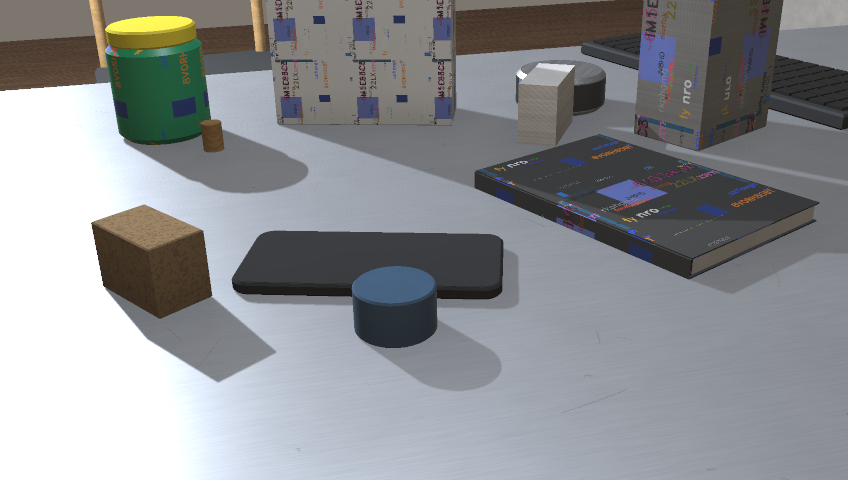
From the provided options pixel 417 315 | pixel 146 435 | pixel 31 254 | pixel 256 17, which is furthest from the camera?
pixel 256 17

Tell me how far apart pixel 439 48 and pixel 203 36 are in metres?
4.23

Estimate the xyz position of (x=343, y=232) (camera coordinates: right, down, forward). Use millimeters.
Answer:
(-52, -5, 586)

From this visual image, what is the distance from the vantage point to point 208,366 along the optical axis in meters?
0.46

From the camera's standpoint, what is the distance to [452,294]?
513 millimetres

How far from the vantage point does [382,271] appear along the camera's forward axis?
0.49 metres

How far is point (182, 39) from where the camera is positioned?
0.76m

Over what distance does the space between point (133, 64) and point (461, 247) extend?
0.36 m

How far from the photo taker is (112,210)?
65.2 centimetres

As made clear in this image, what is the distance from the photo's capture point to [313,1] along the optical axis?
783 mm

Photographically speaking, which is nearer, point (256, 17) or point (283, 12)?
point (283, 12)

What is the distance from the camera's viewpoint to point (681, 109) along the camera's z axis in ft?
2.42

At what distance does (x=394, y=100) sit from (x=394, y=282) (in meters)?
0.37

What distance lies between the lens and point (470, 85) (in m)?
0.94

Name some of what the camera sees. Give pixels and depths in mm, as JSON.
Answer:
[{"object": "book", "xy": [648, 202], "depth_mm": 605}, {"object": "cylinder", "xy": [212, 135], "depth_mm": 759}]

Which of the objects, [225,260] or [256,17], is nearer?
[225,260]

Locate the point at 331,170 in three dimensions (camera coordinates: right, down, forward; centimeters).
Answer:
(-7.4, -5.6, 71.8)

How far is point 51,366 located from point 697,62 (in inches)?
20.56
